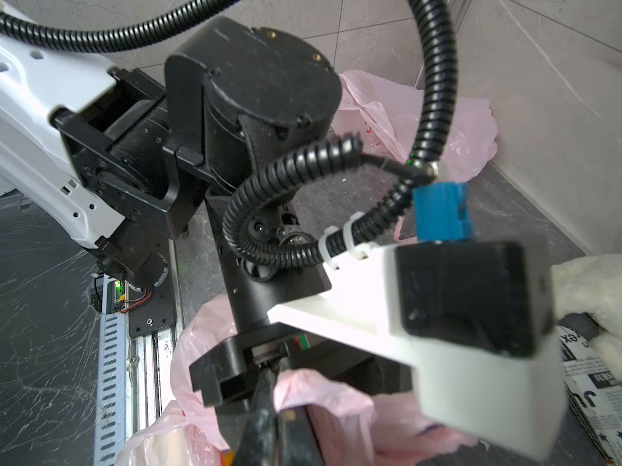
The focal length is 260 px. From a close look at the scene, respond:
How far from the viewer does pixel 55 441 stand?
30.2cm

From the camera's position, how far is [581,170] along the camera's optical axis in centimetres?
53.5

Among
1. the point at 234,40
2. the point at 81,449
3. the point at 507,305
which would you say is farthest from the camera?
the point at 81,449

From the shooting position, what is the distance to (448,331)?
72mm

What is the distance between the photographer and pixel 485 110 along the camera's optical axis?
599 millimetres

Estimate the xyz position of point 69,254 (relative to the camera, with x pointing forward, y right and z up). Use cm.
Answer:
(43.3, -44.8, -3.7)

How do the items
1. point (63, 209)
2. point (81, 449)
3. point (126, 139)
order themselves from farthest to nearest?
point (81, 449)
point (63, 209)
point (126, 139)

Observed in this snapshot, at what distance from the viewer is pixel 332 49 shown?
1.976 feet

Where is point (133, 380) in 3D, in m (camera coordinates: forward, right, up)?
(0.348, -0.256, -0.199)

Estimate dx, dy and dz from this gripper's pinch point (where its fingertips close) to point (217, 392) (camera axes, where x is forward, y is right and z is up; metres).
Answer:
(0.009, -0.028, -0.011)

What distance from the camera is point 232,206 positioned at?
8.6 centimetres

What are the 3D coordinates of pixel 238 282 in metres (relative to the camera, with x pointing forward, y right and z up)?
(0.132, -0.039, -0.024)

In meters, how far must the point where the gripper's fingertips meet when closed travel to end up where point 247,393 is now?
0.020

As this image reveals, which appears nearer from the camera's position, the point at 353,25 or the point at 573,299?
the point at 573,299

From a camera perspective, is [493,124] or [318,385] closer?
[318,385]

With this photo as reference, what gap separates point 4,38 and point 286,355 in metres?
0.210

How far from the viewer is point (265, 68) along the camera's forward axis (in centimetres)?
10.2

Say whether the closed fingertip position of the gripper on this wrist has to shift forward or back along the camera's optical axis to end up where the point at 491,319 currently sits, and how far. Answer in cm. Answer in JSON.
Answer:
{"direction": "back", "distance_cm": 2.9}

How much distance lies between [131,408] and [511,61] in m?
0.892

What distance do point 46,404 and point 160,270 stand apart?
220mm

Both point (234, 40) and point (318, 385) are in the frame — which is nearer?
point (318, 385)

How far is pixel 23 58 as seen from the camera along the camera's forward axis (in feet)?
0.397

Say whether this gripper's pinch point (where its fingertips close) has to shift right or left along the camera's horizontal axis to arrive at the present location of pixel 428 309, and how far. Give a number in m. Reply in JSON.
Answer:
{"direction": "right", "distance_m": 0.042}

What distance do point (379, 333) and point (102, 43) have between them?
0.565 feet

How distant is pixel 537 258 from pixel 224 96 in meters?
0.102

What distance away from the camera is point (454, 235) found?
3.10 inches

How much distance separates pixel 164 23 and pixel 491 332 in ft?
0.533
